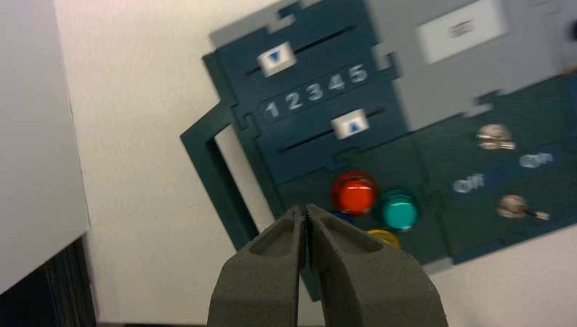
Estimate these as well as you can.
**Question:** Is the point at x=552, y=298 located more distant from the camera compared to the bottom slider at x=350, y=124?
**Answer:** Yes

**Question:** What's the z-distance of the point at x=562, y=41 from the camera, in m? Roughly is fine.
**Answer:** Around 0.20 m.

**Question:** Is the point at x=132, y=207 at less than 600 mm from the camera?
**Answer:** Yes

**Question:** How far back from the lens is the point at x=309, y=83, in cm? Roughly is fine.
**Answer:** 20 cm from the camera.

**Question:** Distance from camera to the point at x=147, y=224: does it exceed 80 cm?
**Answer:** No

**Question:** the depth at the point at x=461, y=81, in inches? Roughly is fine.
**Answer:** That's 8 in.

